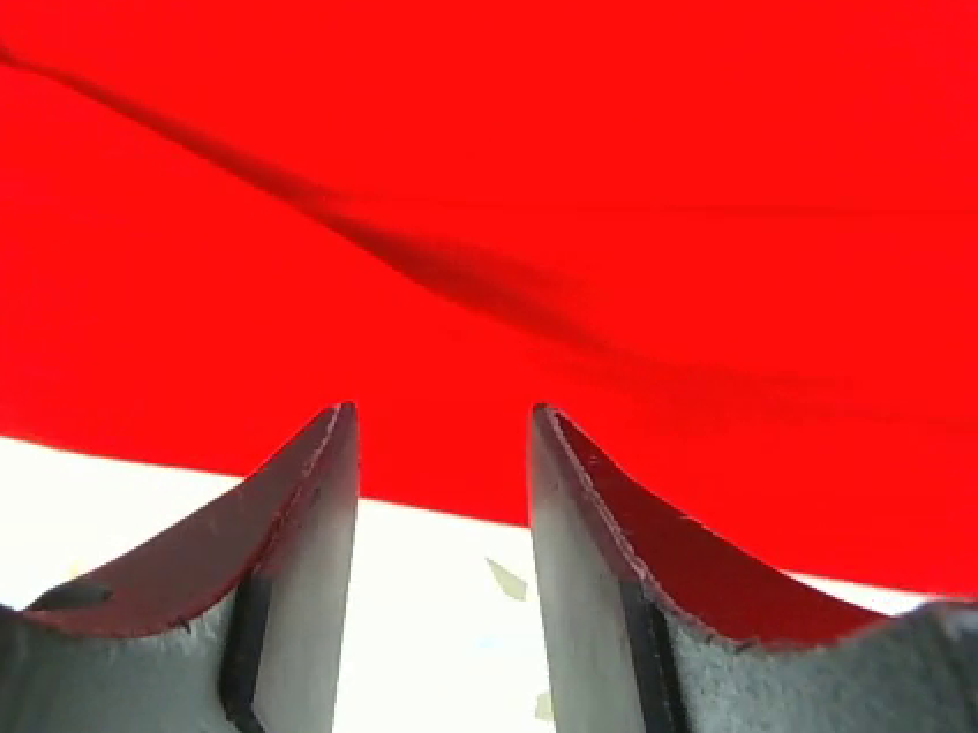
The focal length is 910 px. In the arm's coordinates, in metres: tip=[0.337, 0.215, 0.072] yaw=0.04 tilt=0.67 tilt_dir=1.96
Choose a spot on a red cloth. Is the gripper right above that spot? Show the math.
Red cloth: pixel (164, 104)
Where the gripper would land: (511, 334)
Error right in the picture ≈ -0.081 m
Error up in the picture ≈ 0.051 m
Picture right, in the arm's axes = (cos(yaw), sin(yaw)) = (cos(0.04), sin(0.04)) = (0.999, 0.040)
Picture up, in the arm's axes = (-sin(yaw), cos(yaw)) = (-0.040, 0.999)
Move = error right × picture right + error up × picture up = -0.081 × (0.999, 0.040) + 0.051 × (-0.040, 0.999) = (-0.083, 0.048) m
Target = tip + move = (0.337, 0.215) + (-0.083, 0.048) = (0.254, 0.263) m
Length of the move = √((-0.083)² + 0.048²) = 0.096 m
Lined up (within 0.02 m)? 0.096 ≥ 0.02, so no
